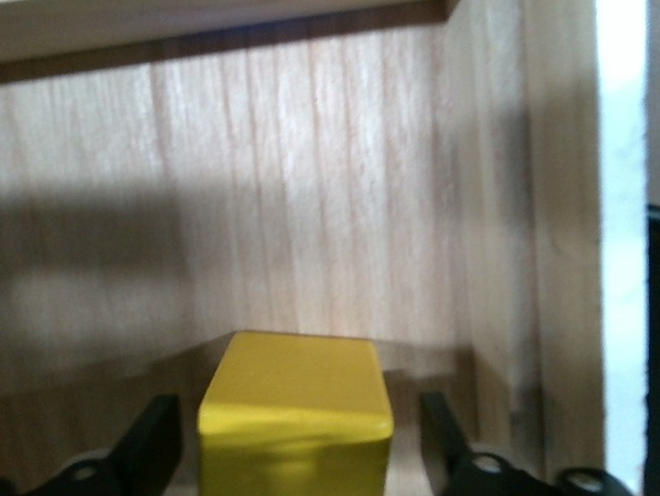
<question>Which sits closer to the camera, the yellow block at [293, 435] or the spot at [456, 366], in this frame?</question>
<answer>the yellow block at [293, 435]</answer>
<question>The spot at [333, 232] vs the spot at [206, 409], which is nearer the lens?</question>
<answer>the spot at [206, 409]</answer>
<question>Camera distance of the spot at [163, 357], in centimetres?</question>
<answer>16.9 centimetres</answer>
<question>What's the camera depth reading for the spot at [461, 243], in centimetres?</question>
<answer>15.6 centimetres</answer>
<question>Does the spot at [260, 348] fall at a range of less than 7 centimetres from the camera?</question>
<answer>no</answer>
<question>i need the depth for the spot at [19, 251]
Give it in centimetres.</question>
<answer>16.2 centimetres</answer>
